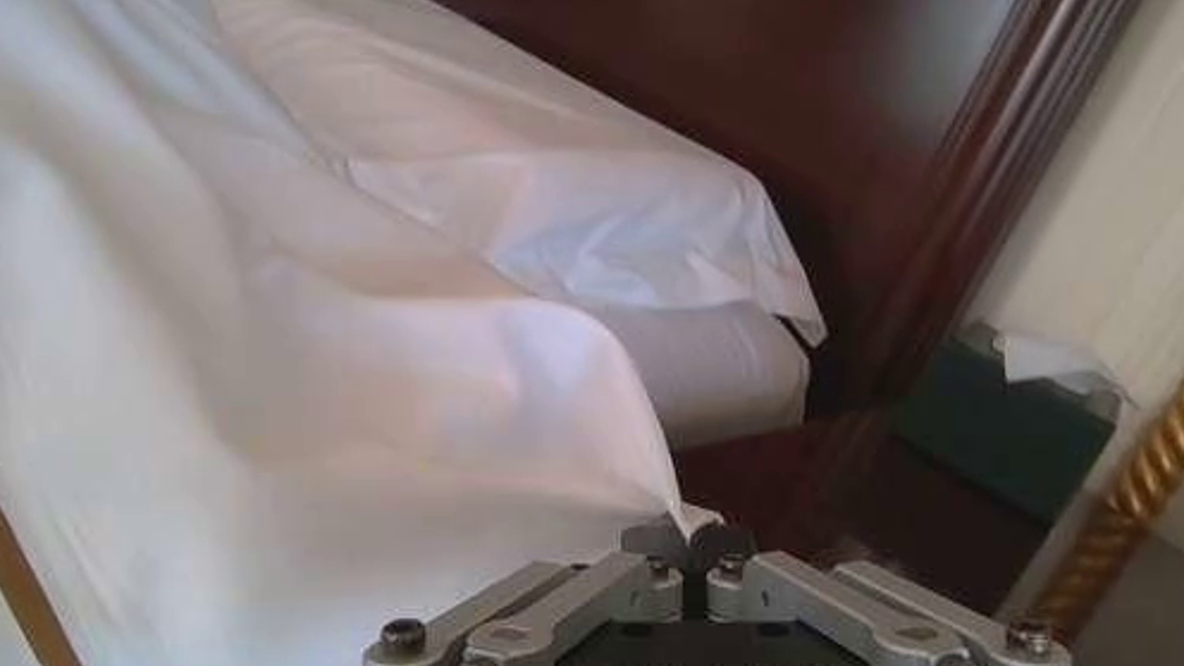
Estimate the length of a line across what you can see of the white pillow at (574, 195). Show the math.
Physical span ≈ 59.8 cm
Edge pixels: (214, 2), (824, 330)
Span in the image = √((824 - 214)² + (330 - 2)²) = 693 px
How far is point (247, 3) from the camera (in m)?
0.77
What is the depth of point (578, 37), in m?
1.12
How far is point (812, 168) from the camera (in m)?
0.93
